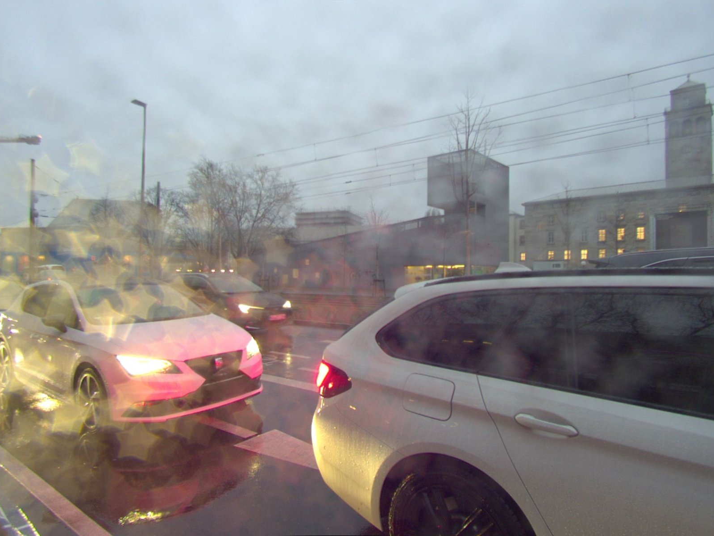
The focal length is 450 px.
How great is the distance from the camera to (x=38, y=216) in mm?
29251

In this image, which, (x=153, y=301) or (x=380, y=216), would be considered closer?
(x=153, y=301)

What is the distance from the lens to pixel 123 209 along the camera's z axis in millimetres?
70450

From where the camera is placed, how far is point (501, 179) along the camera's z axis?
48.4 meters

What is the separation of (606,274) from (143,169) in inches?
815

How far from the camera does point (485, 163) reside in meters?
11.3

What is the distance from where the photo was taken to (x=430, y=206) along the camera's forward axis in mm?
45496

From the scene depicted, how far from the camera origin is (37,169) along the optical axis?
1301 inches

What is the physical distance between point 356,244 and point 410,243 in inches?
297

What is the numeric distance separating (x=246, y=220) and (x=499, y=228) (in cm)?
4203

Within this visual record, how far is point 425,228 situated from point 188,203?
35.4 m

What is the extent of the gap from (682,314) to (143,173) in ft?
68.3

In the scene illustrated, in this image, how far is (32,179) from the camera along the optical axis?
32783mm

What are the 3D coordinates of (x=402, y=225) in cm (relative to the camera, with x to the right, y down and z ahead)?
(486, -441, 4748)

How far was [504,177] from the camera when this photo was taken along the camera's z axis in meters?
49.2

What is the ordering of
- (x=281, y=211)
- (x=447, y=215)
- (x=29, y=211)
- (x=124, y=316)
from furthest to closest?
(x=281, y=211), (x=447, y=215), (x=29, y=211), (x=124, y=316)

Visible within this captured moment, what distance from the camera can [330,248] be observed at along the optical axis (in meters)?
54.4

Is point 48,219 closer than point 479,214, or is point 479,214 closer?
point 48,219

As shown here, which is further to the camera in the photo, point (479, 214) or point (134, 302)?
point (479, 214)

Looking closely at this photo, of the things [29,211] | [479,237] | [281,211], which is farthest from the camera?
[281,211]

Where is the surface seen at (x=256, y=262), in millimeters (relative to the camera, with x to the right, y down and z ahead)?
(-14637, -738, 64234)

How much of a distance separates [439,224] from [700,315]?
43.8 metres

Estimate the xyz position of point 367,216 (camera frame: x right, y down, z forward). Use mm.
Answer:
(590, -2951, 26404)
